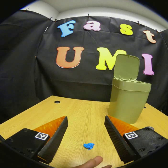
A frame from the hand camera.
[request] Quick one: depth of the garbage bin at pixel <128, 101>? A rough figure will do.
[reply] 11 inches.
[request] the depth at the point at <147, 87>? A rough figure will do.
[reply] 10 inches.
[request] Figure out whether the desk at pixel <83, 113> or the point at <105, 58> is nearer the camera.
[reply] The desk at pixel <83, 113>.
[request] In the actual world, the point at <74, 47> is how far from the desk at pixel <83, 113>? A rough figure will do.
[reply] 28 inches.
[request] Tell me the distance from the camera to the point at <92, 96>. A rough figure will do.
[reply] 29 inches.
[request] Work out how far the point at <74, 47> is from the camera's viewpoint. A rough figure will do.
[reply] 29 inches.
[request] What is the distance between the camera and the point at <88, 83>? A rough figure will do.
[reply] 29 inches.
